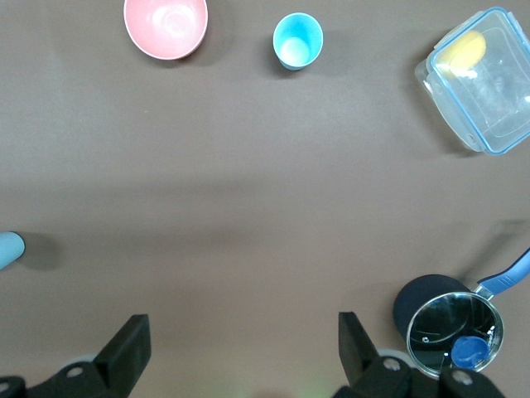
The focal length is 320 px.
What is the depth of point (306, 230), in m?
0.627
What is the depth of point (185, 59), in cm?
57.5
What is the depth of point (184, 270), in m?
0.649
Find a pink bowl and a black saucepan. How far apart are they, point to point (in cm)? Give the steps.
Pink bowl: pixel (166, 27), depth ≈ 55.9 cm
Black saucepan: pixel (446, 322), depth ≈ 60.2 cm
Difference across the image ≈ 74.3 cm
Depth difference = 60.2 − 55.9 = 4.3 cm
Straight-line distance = √(difference across the image² + depth difference²) = √(74.3² + 4.3²) = 74.4 cm
